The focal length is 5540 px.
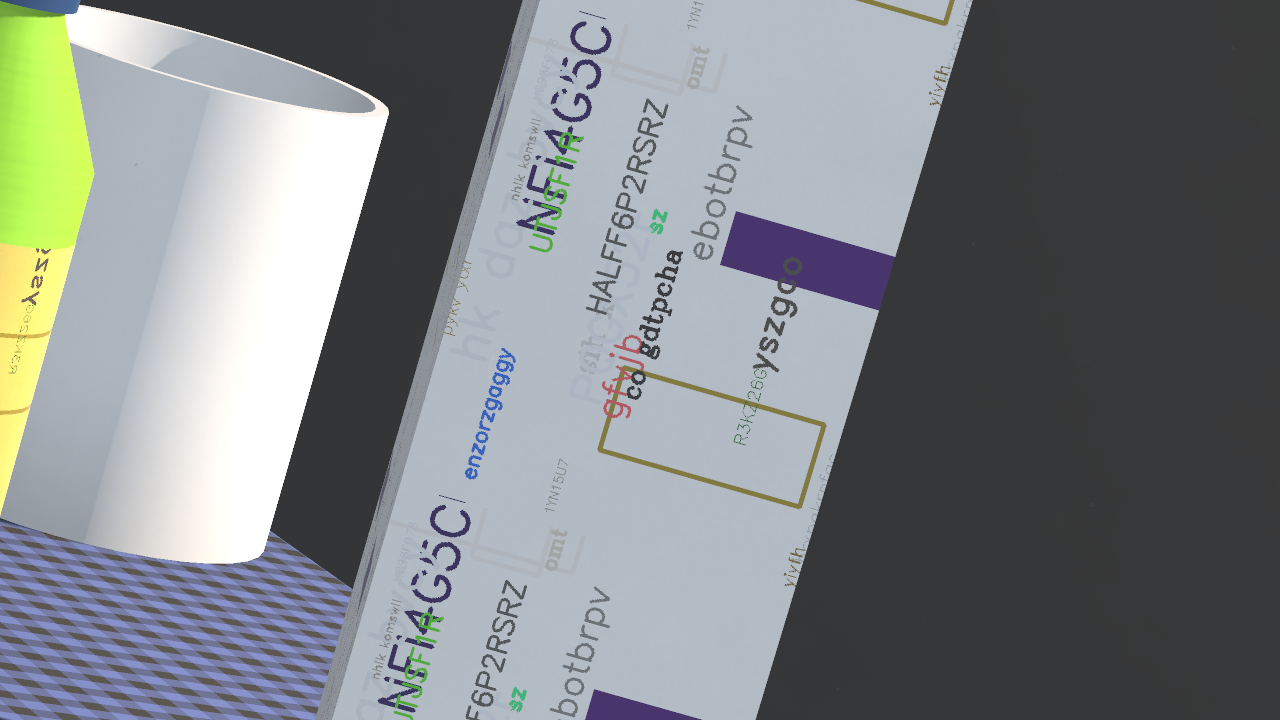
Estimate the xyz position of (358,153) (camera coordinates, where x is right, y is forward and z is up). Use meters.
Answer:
(-0.061, 1.193, 0.044)

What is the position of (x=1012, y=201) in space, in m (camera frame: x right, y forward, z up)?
(0.231, 3.429, 0.098)

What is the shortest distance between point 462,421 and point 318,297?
0.339 m

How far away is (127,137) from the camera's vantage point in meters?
1.166

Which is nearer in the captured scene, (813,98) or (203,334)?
(813,98)

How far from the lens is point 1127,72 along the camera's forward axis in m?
3.397

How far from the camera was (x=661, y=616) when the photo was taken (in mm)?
868

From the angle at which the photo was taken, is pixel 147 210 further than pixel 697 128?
Yes

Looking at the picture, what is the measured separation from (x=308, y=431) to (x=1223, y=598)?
24.70 inches

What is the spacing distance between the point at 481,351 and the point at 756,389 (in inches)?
1.70

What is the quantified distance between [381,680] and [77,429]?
12.53 inches

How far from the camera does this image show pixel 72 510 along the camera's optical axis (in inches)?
46.41

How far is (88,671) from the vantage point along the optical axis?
1.073 meters

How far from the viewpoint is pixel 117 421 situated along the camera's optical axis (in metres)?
1.176

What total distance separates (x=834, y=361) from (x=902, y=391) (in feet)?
8.541

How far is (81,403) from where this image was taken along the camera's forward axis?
117.5 centimetres

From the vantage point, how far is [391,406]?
359.7 cm

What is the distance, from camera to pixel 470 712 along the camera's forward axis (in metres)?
0.871

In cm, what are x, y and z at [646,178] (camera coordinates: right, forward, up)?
(0.1, 85.7, 2.8)

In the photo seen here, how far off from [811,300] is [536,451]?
0.161 ft
